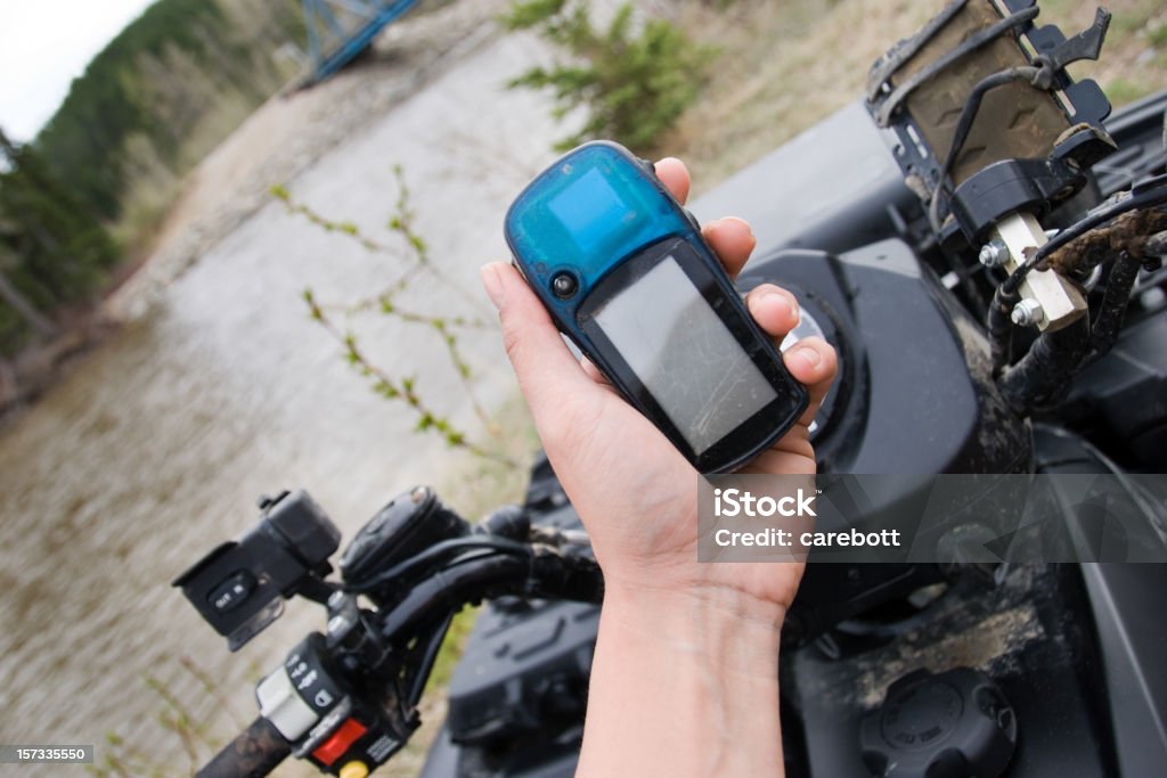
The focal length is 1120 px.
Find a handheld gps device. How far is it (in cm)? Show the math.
Position in the image: (652, 304)
Edges: (545, 172), (762, 449)
Size in the image = √((762 - 545)² + (449 - 172)²) = 352 px
Actual size ≈ 10.5 cm
Distance = focal length × actual size / size in the image = 1120 × 10.5 / 352 = 33.4 cm
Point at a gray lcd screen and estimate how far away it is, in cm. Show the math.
Position in the image: (685, 355)
Edges: (631, 284), (736, 426)
Size in the image = √((736 - 631)² + (426 - 284)²) = 177 px
Actual size ≈ 5.2 cm
Distance = focal length × actual size / size in the image = 1120 × 5.2 / 177 = 32.9 cm
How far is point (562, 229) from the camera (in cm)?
33.6
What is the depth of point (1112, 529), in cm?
34.9
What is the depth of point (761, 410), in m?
0.326
